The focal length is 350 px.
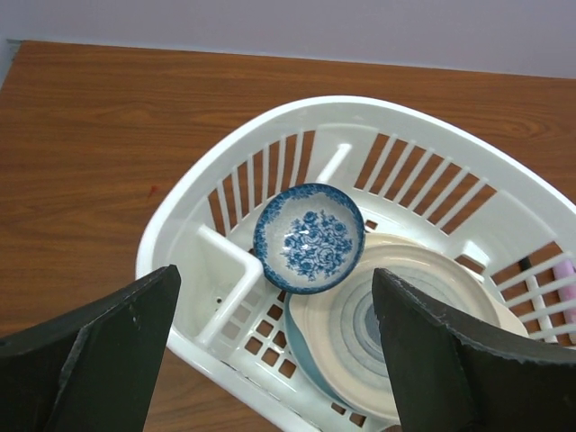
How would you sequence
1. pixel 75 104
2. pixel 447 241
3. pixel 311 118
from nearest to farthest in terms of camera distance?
pixel 311 118 < pixel 447 241 < pixel 75 104

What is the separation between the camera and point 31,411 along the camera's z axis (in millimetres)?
64

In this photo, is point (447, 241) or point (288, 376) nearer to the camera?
point (288, 376)

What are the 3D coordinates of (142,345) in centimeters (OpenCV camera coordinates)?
(-4.8, 4.0, 11.1)

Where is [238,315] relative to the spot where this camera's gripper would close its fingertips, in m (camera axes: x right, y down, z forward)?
(-0.042, 0.063, 0.170)

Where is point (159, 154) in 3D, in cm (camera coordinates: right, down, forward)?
(-19.0, -9.2, 49.6)

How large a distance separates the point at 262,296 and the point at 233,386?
0.16m

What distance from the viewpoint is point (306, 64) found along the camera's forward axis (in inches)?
24.97

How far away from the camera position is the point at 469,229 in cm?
42.9

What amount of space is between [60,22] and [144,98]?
0.19m

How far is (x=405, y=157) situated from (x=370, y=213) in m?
0.10

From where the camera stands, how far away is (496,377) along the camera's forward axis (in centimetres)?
6.0

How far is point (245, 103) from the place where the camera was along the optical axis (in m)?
0.56

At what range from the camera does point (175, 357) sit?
0.37 meters

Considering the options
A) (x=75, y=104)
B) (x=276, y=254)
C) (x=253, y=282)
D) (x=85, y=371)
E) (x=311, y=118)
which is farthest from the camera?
(x=75, y=104)

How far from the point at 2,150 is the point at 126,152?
0.515ft

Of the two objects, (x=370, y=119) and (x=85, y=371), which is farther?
(x=370, y=119)

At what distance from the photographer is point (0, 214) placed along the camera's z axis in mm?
420

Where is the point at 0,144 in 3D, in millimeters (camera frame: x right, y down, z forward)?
(-396, -101, 468)

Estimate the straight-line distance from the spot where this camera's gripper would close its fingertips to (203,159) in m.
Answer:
0.18

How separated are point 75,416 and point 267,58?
642mm

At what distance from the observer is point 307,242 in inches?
16.04

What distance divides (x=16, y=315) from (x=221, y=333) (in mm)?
242

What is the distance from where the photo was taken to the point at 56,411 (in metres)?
0.07

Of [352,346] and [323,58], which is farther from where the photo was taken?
[323,58]

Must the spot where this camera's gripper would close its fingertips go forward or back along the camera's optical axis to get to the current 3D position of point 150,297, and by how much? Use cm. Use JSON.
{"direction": "back", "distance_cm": 3.1}

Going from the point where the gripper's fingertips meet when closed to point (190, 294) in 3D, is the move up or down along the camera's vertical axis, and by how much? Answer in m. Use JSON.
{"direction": "down", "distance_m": 0.045}
